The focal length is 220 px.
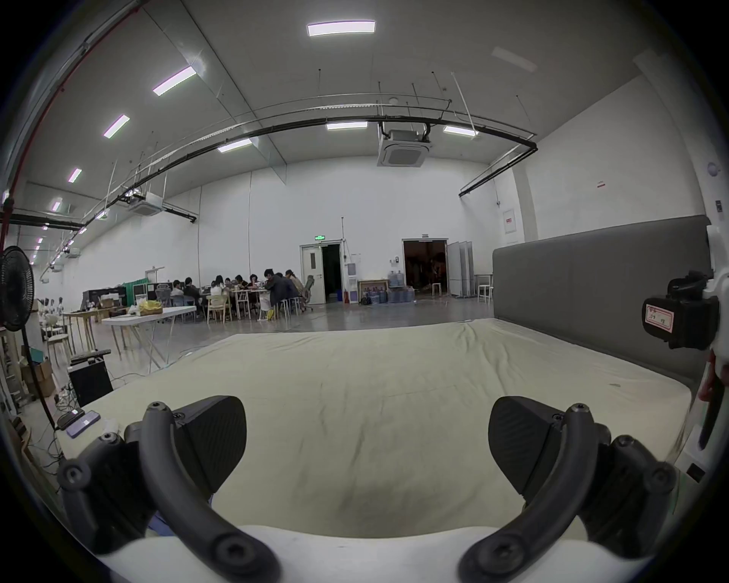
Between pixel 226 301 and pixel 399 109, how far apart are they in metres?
6.63

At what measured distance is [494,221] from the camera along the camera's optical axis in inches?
287.66

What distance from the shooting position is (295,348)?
3.614 feet

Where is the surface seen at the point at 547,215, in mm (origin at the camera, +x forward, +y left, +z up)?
(5428, -6318, 2668)

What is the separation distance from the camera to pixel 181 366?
77.3 centimetres

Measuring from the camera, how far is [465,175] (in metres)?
7.13

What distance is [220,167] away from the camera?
230.86 inches

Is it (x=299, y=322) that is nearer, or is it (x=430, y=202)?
(x=299, y=322)

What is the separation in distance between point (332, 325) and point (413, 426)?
3835mm

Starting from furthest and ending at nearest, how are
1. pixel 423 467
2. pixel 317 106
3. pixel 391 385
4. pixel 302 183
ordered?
pixel 302 183 → pixel 317 106 → pixel 391 385 → pixel 423 467

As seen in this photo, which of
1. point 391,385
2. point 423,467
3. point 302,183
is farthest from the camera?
point 302,183

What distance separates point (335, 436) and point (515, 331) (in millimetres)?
1100

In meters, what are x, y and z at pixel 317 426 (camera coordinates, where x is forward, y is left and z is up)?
(0.464, 0.119, -0.336)

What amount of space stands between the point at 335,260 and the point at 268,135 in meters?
4.77

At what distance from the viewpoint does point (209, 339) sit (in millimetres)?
3072

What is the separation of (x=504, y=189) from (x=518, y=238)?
206.4 centimetres

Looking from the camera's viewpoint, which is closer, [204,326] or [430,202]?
[204,326]

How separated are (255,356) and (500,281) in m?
1.58

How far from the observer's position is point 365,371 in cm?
79.3

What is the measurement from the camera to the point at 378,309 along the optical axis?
5762 millimetres

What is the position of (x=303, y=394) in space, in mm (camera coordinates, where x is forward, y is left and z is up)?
(624, 195, -327)

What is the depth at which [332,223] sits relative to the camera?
707.6cm

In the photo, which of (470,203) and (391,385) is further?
(470,203)
